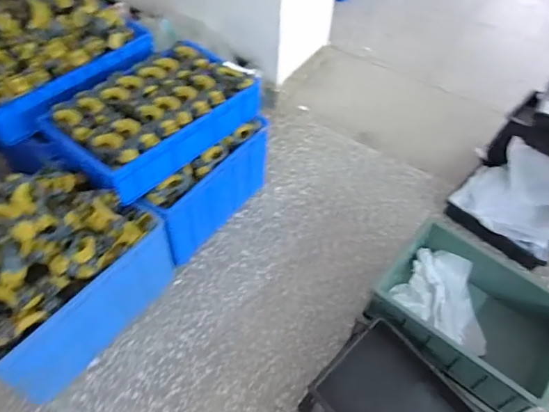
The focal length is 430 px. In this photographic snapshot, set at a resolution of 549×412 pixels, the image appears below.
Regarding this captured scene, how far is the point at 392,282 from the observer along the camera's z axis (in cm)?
138.7

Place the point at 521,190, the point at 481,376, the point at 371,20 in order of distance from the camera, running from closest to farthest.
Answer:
the point at 481,376 → the point at 521,190 → the point at 371,20

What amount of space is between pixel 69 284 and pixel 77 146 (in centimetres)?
43.2

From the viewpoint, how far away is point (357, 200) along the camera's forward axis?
5.905 ft

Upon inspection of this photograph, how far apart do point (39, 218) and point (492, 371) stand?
1225mm

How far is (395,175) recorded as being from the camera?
1855mm

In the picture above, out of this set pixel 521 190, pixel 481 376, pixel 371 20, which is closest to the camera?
pixel 481 376

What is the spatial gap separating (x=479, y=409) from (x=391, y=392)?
22.6cm

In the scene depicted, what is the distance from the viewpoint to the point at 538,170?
1554mm

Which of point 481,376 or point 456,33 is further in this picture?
point 456,33

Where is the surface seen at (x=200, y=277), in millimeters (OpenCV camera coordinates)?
(-263, 253, 1537)

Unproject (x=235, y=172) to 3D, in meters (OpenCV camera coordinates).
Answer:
(-0.139, -0.118, 1.552)

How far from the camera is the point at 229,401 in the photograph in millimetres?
1299

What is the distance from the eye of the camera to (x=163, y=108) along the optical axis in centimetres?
134.0

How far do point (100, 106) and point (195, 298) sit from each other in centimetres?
68.9

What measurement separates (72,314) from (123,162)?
43.6cm

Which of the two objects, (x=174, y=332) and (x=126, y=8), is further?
(x=126, y=8)

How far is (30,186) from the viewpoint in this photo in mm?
1154

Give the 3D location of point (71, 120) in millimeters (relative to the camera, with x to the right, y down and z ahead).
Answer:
(-599, -251, 1291)

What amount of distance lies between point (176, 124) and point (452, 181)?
1.12 metres

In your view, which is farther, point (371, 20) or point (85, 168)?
point (371, 20)

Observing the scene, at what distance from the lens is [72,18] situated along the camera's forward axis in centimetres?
143.1

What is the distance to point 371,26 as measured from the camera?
2575mm
